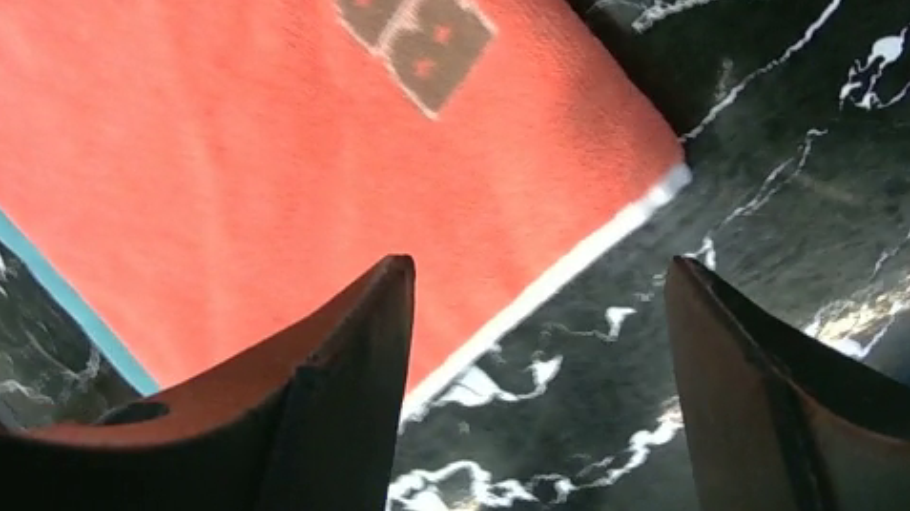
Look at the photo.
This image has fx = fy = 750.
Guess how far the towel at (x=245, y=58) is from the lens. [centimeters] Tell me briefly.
It's 22.8 cm away.
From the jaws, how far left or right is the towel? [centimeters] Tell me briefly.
For the towel: 9.1 cm left.
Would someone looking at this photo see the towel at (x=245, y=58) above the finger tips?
Yes.
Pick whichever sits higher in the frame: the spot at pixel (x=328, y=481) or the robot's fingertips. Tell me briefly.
The robot's fingertips are higher in the frame.
